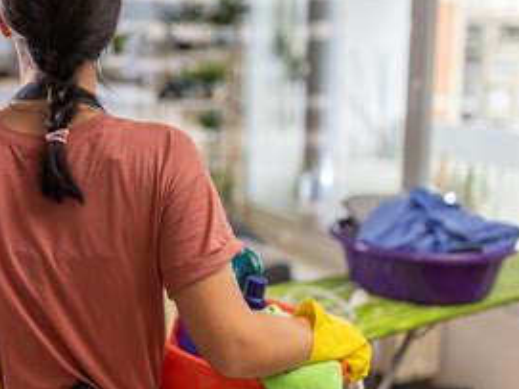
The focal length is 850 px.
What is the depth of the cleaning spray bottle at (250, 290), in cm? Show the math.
Edge pixels: (261, 260), (181, 350)
Physical span: about 18.4 cm
Apparent span = sqrt((261 - 181)^2 + (350 - 260)^2) = 120 px
Distance = focal length * physical span / apparent span = 850 * 18.4 / 120 = 130.3 cm
